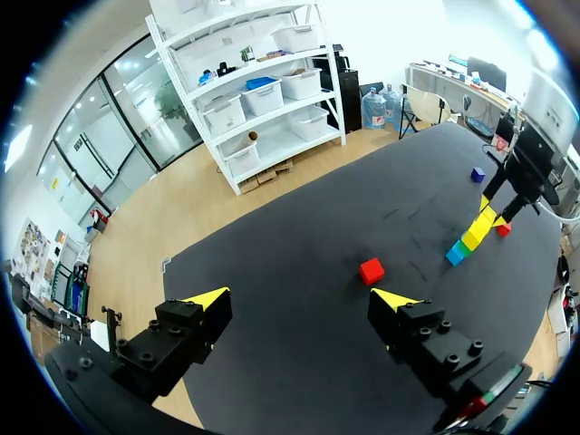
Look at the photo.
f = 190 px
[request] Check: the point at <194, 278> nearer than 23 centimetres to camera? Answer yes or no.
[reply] no
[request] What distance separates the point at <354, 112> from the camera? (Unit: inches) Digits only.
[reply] 64.5
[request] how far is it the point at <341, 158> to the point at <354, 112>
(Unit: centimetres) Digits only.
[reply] 56.0
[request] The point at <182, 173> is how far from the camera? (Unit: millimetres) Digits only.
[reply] 2091
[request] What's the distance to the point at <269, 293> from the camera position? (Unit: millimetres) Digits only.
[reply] 317
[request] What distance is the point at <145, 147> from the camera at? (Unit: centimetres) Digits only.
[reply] 201.1
